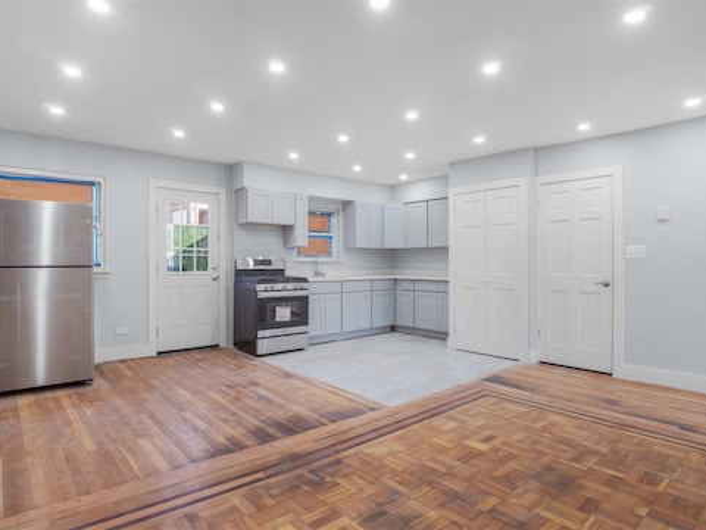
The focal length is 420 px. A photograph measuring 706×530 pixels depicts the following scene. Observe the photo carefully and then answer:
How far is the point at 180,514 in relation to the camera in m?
1.89

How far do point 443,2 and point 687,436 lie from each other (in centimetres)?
307

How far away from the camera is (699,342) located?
3.73 meters

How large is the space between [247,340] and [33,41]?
3596mm

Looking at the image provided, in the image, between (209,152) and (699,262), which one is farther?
(209,152)

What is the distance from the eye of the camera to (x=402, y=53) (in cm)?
265

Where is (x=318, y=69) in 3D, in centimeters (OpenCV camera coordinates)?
(-24, -134, 287)

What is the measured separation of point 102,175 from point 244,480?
4.04 m

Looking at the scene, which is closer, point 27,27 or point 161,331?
point 27,27

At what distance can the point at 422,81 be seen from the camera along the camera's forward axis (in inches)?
121

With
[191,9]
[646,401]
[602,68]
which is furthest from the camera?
[646,401]

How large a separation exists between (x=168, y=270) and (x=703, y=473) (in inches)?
206

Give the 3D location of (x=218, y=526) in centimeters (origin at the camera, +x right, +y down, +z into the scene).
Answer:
(-58, 113, 180)

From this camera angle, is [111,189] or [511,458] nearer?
[511,458]

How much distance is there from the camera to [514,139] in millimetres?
4443

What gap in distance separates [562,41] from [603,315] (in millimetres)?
2894

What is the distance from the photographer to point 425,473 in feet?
7.44

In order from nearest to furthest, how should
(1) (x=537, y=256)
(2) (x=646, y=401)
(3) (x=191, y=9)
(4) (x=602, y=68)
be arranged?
1. (3) (x=191, y=9)
2. (4) (x=602, y=68)
3. (2) (x=646, y=401)
4. (1) (x=537, y=256)

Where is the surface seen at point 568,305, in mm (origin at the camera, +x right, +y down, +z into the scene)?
(2339, 439, 4551)

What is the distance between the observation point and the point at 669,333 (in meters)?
3.90

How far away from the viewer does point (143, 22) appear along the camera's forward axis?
91.3 inches

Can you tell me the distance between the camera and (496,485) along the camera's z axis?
2157 millimetres

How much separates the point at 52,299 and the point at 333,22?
3.41m
